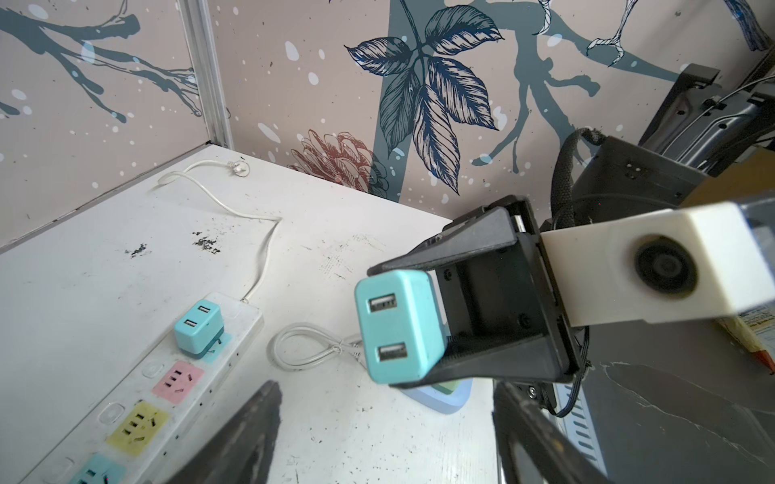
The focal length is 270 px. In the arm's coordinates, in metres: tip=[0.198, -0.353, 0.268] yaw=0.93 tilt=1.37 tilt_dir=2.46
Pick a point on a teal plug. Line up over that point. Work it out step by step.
Teal plug: at (399, 318)
Where the gripper would land: below the image
Offset right in the image ≈ 0.005 m
Offset up in the image ≈ 0.023 m
Image right, in the arm's axes = (cos(yaw), sin(yaw)) = (cos(0.93), sin(0.93)) = (0.598, 0.802)
Image up, in the arm's axes = (-sin(yaw), cos(yaw)) = (-0.802, 0.598)
Move = offset right × image right + offset up × image up = 0.005 × (0.598, 0.802) + 0.023 × (-0.802, 0.598) = (-0.015, 0.018) m
Goal = tip + move = (0.198, -0.353) + (-0.015, 0.018) = (0.183, -0.335) m
Distance to move = √((-0.015)² + 0.018²) = 0.023 m
Lined up to begin with (within 0.02 m)? 0.023 ≥ 0.02, so no
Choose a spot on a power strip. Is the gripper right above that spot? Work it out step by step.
Power strip: at (119, 444)
Where the gripper would land: below the image
Offset right in the image ≈ -0.202 m
Offset up in the image ≈ 0.042 m
Image right, in the arm's axes = (cos(yaw), sin(yaw)) = (cos(0.93), sin(0.93)) = (0.598, 0.802)
Image up, in the arm's axes = (-sin(yaw), cos(yaw)) = (-0.802, 0.598)
Move = offset right × image right + offset up × image up = -0.202 × (0.598, 0.802) + 0.042 × (-0.802, 0.598) = (-0.154, -0.137) m
Goal = tip + move = (0.198, -0.353) + (-0.154, -0.137) = (0.044, -0.490) m
Distance to move = √((-0.154)² + (-0.137)²) = 0.206 m
Lined up (within 0.02 m)? 0.206 ≥ 0.02, so no
